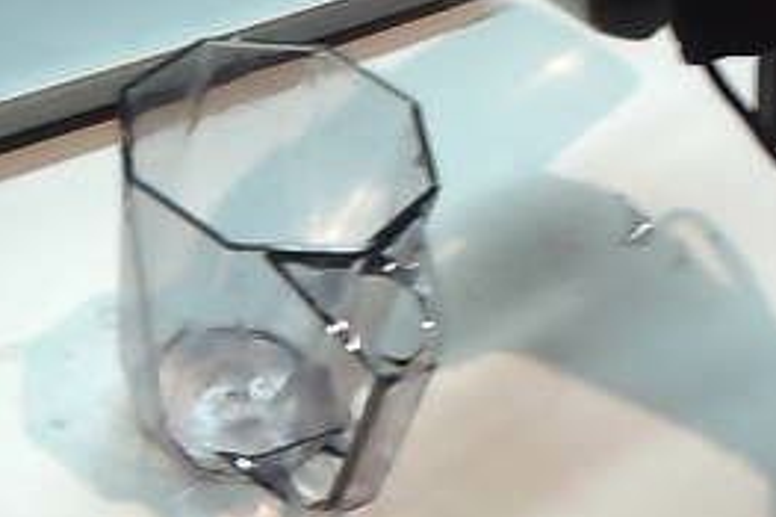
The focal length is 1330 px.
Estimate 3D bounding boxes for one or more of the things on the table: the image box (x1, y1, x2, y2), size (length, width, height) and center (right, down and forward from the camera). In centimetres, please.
1. clear drinking glass: [121, 41, 440, 511], [10.0, 7.4, 10.3], [-3.5, 1.7, 35.8] cm

